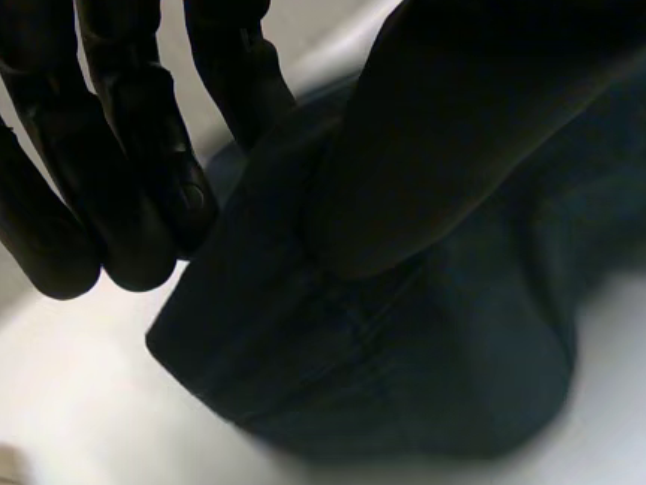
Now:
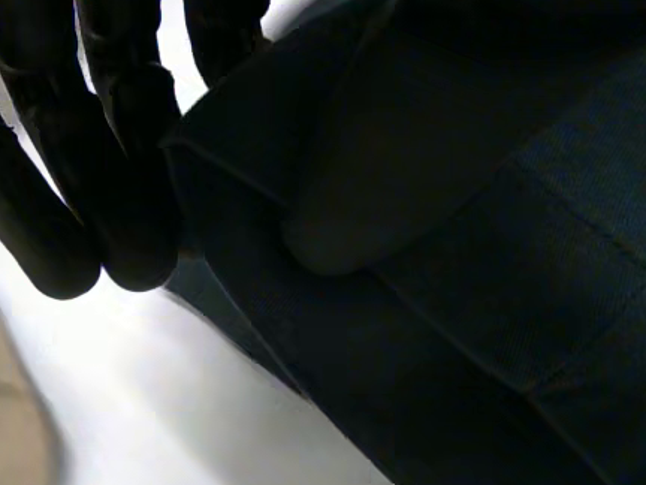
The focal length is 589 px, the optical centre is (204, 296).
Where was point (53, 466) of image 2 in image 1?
out of view
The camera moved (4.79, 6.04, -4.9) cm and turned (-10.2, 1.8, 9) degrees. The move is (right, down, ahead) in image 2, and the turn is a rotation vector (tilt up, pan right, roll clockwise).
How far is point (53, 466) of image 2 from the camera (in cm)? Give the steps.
Match in image 1: out of view, so can't triangulate
Depth ≈ 28.8 cm
